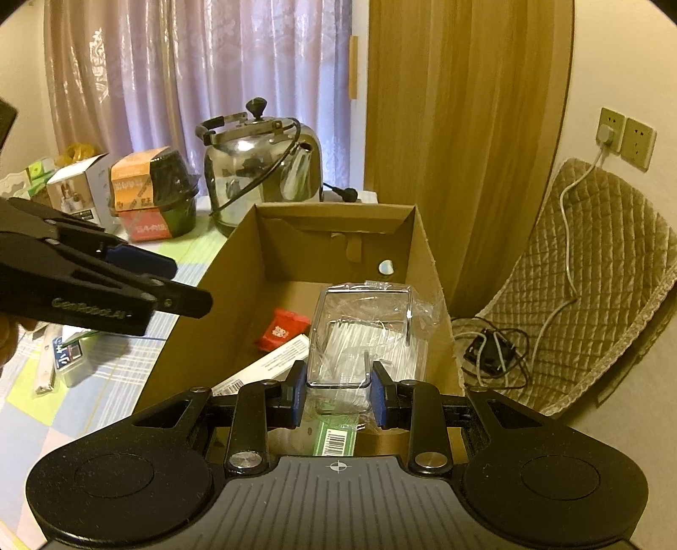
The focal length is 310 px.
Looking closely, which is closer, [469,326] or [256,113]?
[256,113]

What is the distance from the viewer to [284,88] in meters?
1.243

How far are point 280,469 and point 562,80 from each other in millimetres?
900

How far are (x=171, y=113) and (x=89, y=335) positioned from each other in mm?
1367

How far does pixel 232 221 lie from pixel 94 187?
365 mm

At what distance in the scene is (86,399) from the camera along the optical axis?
29.8 cm

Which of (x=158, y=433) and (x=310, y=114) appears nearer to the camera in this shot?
(x=158, y=433)

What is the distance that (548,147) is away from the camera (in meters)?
0.617

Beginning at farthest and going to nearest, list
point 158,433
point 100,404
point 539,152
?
point 539,152 → point 100,404 → point 158,433

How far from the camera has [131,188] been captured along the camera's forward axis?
1.572 ft

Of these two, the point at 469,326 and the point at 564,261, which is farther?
the point at 469,326

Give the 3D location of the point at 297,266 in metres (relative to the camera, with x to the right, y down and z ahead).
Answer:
(-0.059, -0.037, 0.453)

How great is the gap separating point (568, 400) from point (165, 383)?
663 mm

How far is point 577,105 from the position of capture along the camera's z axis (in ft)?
1.610

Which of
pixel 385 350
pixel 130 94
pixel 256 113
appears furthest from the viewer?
pixel 130 94

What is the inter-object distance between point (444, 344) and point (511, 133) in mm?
663

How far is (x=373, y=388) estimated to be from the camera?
117 mm

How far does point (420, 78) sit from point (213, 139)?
448 mm

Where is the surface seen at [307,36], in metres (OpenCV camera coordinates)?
(-0.139, -1.151, 1.067)

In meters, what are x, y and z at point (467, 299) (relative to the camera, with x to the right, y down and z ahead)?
(0.420, 0.022, 0.968)

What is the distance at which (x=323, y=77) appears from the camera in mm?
1203

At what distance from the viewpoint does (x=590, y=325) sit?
1.498 ft

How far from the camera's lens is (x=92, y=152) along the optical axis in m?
1.223
